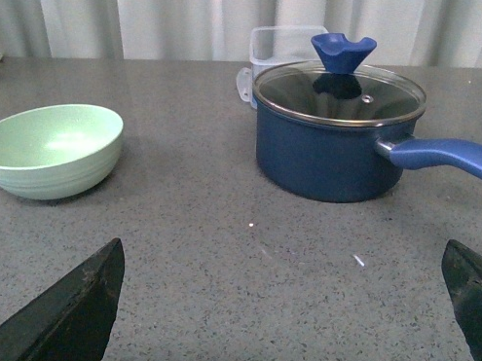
What distance is the dark navy saucepan at [337, 143] from the robot's fingertips in meters?
0.250
